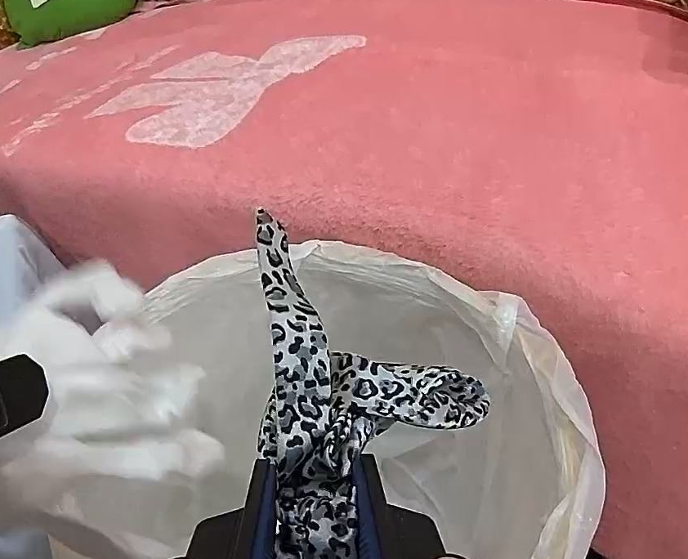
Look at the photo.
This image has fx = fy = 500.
For this image, determine the depth of the point at column 591, row 379.
Estimated at 9 inches.

Guess how far the point at column 220, row 2 is from the lens.
I'd say 33 inches.

Which sits closer to the camera, the point at column 494, row 369 or the point at column 47, row 397, in this frame?
The point at column 47, row 397 is the nearer one.

Range to the point at column 642, row 404?
It's about 9 inches away.

How far is the point at column 131, row 160 from where the picture was taken?
It's 15 inches away.

I need to know: is the point at column 97, row 154 over 30 inches from the camera? Answer yes or no.
no

